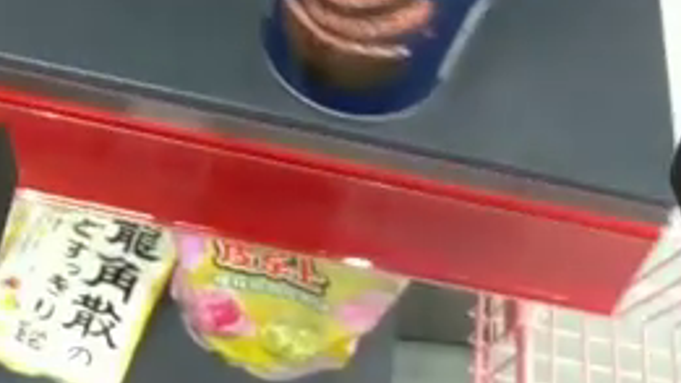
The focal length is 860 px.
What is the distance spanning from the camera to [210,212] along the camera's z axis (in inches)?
10.95

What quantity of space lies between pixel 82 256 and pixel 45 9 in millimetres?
401

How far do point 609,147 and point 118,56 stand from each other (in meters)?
0.16

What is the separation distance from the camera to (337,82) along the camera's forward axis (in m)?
0.26

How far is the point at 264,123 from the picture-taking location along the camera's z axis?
0.862 feet

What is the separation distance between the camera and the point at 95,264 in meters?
0.64

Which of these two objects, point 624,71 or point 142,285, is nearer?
point 624,71

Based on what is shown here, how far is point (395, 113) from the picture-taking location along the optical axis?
26.8 centimetres

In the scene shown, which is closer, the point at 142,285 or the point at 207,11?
the point at 207,11

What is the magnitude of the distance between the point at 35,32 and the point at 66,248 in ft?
1.33

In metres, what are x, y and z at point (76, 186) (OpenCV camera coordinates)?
(-0.086, -0.002, 0.272)

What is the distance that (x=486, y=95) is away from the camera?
28.4cm

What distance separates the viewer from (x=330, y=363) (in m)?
0.65

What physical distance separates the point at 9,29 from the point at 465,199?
0.503ft

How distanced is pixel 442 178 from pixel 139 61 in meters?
0.10

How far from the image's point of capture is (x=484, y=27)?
29.7 cm

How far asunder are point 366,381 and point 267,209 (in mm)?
413

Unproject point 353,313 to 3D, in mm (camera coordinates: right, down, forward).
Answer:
(7, 81, 569)

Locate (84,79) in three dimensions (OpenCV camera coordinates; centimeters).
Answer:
(-7.9, -3.4, 25.7)

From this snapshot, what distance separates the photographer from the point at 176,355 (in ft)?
2.12
